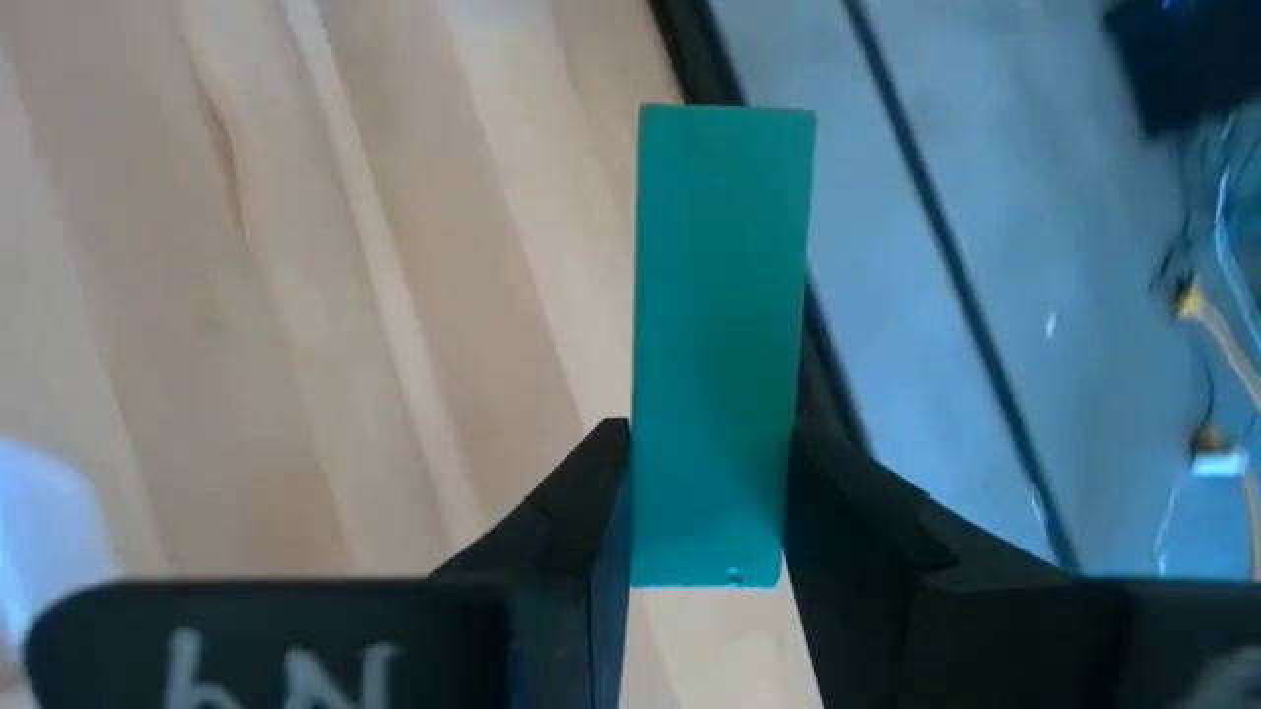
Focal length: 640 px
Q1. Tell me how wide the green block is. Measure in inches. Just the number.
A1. 0.9

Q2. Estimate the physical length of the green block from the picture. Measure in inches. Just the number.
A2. 2.8

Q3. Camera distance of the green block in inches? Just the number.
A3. 3.7

